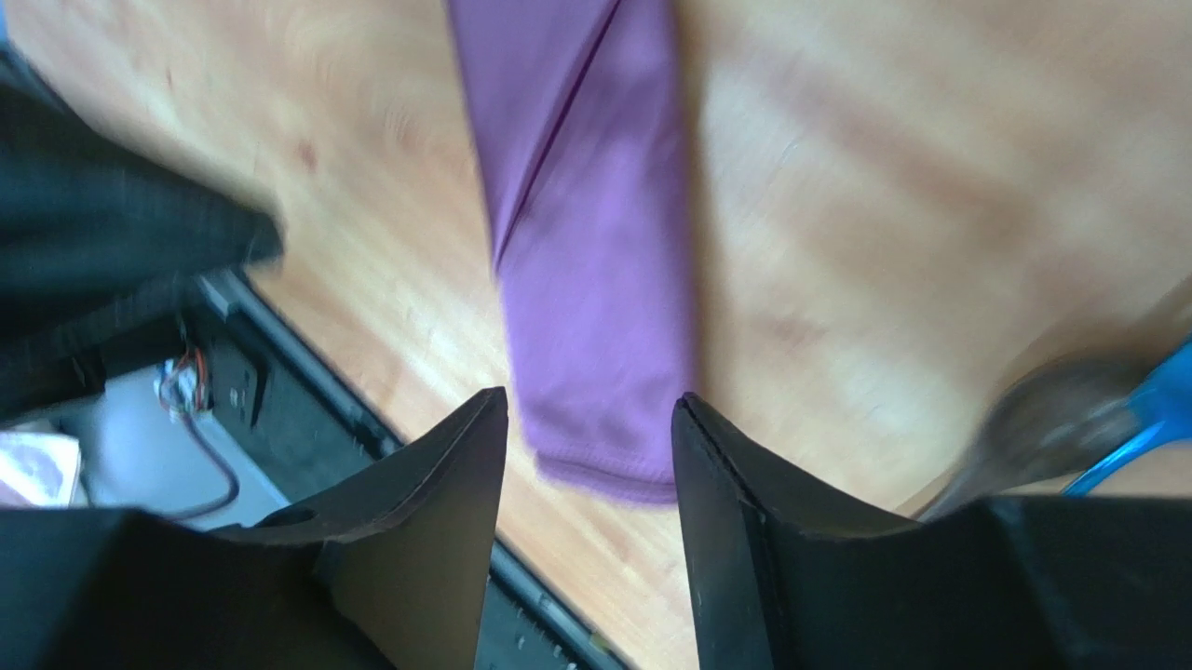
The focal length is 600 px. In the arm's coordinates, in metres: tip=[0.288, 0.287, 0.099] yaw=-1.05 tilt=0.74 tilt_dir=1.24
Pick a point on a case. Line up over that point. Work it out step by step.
Case: pixel (602, 265)
Going straight down, the gripper lands at: (698, 318)
Offset right in the image ≈ -0.035 m
Offset up in the image ≈ 0.017 m
Image right, in the arm's axes = (cos(yaw), sin(yaw)) = (cos(-1.05), sin(-1.05)) = (0.498, -0.867)
Image up, in the arm's axes = (-sin(yaw), cos(yaw)) = (0.867, 0.498)
Move = offset right × image right + offset up × image up = -0.035 × (0.498, -0.867) + 0.017 × (0.867, 0.498) = (-0.003, 0.039) m
Target = tip + move = (0.288, 0.287) + (-0.003, 0.039) = (0.285, 0.326) m
Length of the move = √((-0.003)² + 0.039²) = 0.039 m
Lined up to begin with (within 0.02 m)? 0.039 ≥ 0.02, so no
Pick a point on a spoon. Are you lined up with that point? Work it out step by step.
Spoon: pixel (1043, 412)
Going straight down, the gripper lands at: (698, 318)
Offset right in the image ≈ 0.100 m
Offset up in the image ≈ -0.010 m
Image right, in the arm's axes = (cos(yaw), sin(yaw)) = (cos(-1.05), sin(-1.05)) = (0.498, -0.867)
Image up, in the arm's axes = (-sin(yaw), cos(yaw)) = (0.867, 0.498)
Move = offset right × image right + offset up × image up = 0.100 × (0.498, -0.867) + (-0.010) × (0.867, 0.498) = (0.041, -0.092) m
Target = tip + move = (0.288, 0.287) + (0.041, -0.092) = (0.329, 0.195) m
Length of the move = √(0.041² + (-0.092)²) = 0.101 m
Lined up (within 0.02 m)? 0.101 ≥ 0.02, so no
